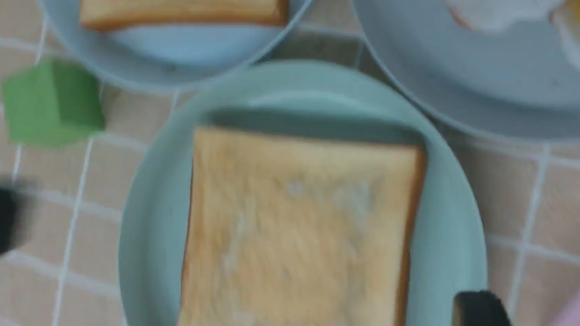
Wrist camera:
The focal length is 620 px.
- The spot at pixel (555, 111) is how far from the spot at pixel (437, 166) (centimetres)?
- It's about 5.6 cm.
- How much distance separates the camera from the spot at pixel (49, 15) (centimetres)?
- The depth is 36.3 cm.
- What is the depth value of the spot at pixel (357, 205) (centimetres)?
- 28.5 cm or so.
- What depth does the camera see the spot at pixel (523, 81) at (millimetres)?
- Maybe 277 mm.
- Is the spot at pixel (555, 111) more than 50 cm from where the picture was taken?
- No
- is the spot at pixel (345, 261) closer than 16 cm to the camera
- No
